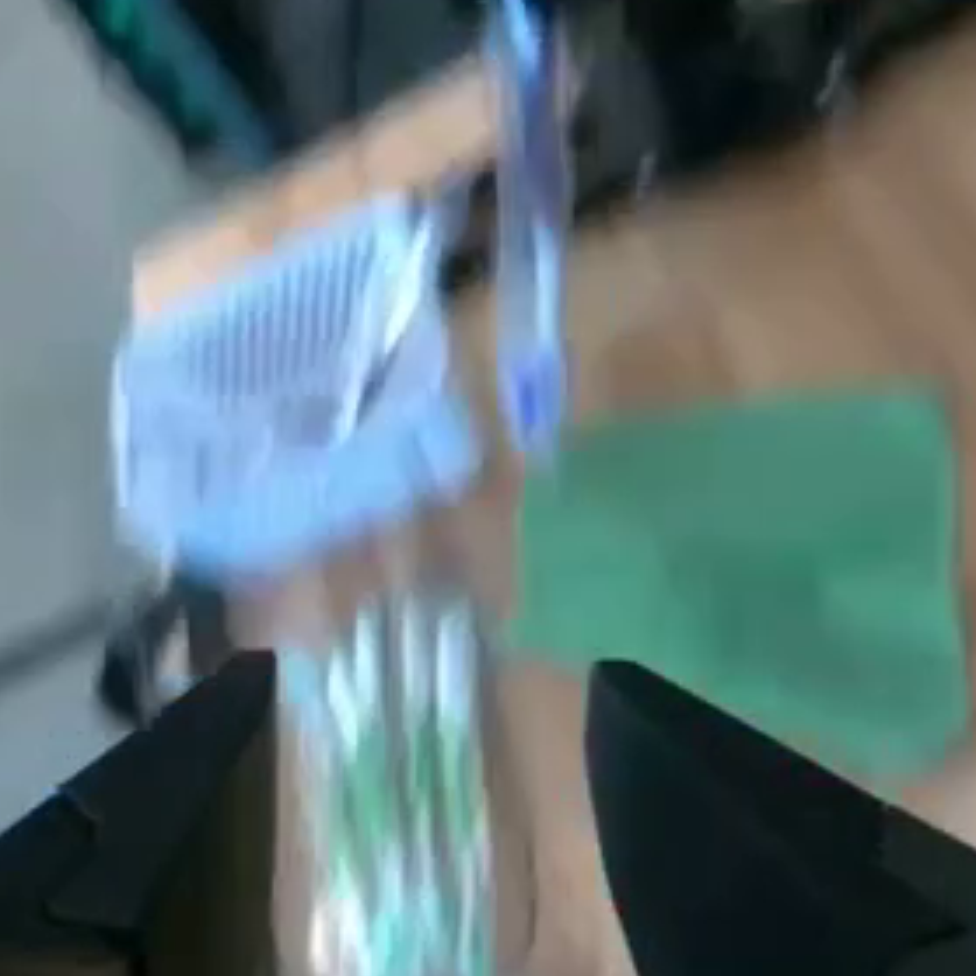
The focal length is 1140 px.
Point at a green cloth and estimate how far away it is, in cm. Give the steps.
Location: (736, 526)
Endpoints: (521, 601), (957, 580)
Size in the image = √((957 - 521)² + (601 - 580)²) = 437 px
Physical size ≈ 18.8 cm
Distance = focal length × physical size / size in the image = 1140 × 18.8 / 437 = 49.0 cm
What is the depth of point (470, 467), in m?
0.61
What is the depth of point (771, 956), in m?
0.07
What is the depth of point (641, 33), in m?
0.59
